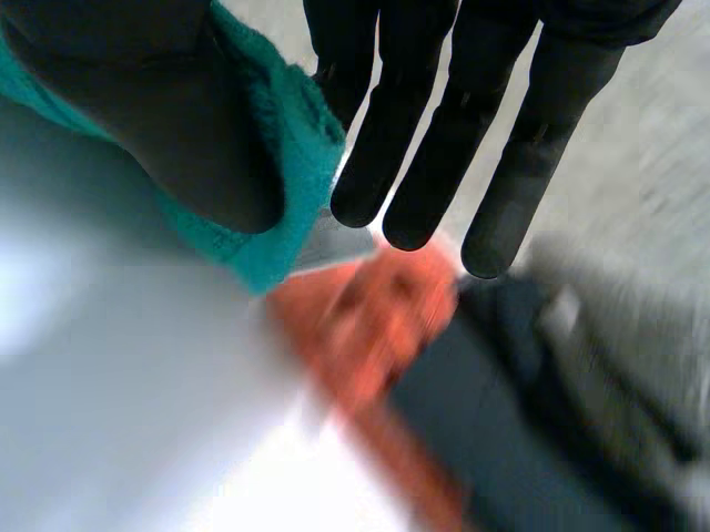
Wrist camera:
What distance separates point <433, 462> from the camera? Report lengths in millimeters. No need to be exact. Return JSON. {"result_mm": 171}
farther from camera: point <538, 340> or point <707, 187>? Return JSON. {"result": "point <707, 187>"}
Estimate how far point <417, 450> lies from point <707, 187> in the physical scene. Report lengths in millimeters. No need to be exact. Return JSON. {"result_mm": 474}
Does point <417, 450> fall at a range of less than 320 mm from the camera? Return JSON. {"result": true}
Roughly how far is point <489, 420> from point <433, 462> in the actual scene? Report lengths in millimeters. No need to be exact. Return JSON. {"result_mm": 30}
